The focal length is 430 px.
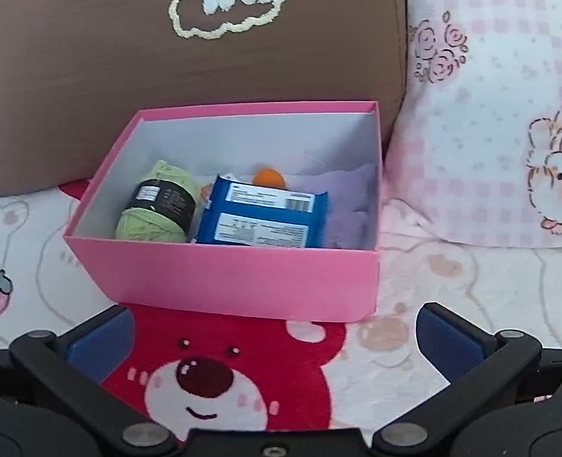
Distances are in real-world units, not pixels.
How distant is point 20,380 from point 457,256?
15.93 inches

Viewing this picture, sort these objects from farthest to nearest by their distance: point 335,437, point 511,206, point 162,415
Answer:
1. point 511,206
2. point 162,415
3. point 335,437

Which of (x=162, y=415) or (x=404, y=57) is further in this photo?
(x=404, y=57)

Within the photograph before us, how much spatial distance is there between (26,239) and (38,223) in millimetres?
30

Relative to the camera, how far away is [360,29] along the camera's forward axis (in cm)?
41.0

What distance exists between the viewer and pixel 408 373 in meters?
0.344

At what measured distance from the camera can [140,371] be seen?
0.365 metres

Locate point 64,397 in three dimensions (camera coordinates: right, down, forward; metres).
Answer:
(-0.036, 0.028, 0.062)

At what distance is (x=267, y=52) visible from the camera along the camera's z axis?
431 mm

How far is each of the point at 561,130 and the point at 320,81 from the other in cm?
25.8

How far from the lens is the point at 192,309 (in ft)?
1.320

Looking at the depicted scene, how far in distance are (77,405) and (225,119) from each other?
1.415ft

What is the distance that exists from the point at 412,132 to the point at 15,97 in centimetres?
51.5

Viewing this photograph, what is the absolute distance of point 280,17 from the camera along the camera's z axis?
1.353ft

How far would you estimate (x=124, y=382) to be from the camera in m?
0.358

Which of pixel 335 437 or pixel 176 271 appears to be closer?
pixel 335 437

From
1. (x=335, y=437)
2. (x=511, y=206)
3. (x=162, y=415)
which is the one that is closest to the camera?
(x=335, y=437)

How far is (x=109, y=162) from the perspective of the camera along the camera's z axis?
1.396 feet

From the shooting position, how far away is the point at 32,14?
48.4cm

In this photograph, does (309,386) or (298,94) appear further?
(298,94)

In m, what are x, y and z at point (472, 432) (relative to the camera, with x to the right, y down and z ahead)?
(0.028, 0.030, 0.054)

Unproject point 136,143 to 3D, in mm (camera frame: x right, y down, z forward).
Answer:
(-163, -96, 470)

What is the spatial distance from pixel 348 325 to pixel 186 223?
0.187 metres
